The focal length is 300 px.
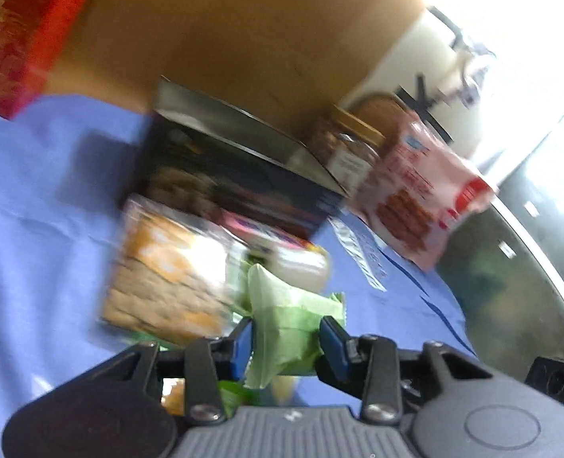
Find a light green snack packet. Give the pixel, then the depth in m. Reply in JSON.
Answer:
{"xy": [285, 320], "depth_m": 0.147}

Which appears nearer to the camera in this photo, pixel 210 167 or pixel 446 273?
pixel 210 167

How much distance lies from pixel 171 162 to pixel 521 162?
74.2 centimetres

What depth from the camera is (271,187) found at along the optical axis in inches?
9.72

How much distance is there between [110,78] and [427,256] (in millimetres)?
603

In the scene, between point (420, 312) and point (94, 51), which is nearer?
point (94, 51)

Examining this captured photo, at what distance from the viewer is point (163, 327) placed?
14.7 cm

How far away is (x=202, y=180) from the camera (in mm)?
218

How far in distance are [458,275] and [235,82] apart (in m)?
0.634

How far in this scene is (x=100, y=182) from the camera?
8.19 inches

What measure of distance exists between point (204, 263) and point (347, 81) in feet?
1.240

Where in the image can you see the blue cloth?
(26, 219)

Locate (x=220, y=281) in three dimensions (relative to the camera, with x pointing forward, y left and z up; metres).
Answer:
(0.186, 0.040, -0.033)

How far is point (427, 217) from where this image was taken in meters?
0.480

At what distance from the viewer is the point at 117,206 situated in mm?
203

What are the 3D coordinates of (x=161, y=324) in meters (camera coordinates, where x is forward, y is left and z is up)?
(0.147, 0.067, -0.051)

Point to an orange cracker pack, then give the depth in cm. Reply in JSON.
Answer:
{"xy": [165, 268], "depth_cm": 16.7}

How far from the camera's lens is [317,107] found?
445 mm

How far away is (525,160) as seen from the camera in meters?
0.523
